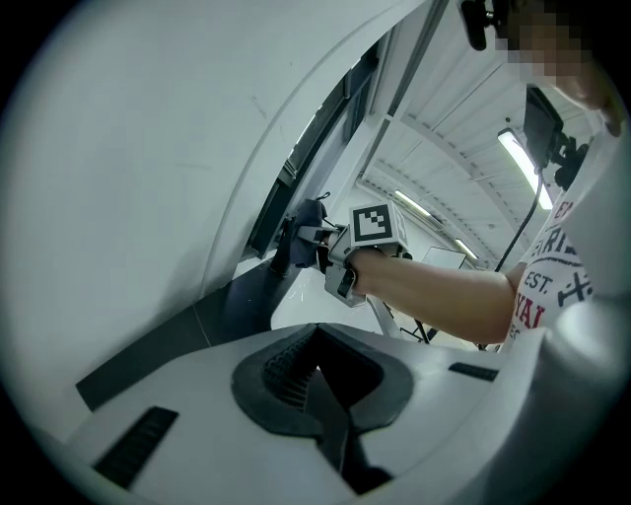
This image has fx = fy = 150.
1. What is the depth value of pixel column 290, row 286 (m)? Leave out the unit.
0.364
2. What is the depth value of the cloth at pixel column 310, row 219 (m)? Leave out the unit.
0.293
3. What is the depth value of pixel column 249, row 350 (m)? Leave out the unit.
0.066
4. What is the depth value of the faucet at pixel column 282, row 247 (m)? Leave out the unit.
0.367
5. What is the depth value of pixel column 413, row 133 (m)? Leave out the unit.
1.614
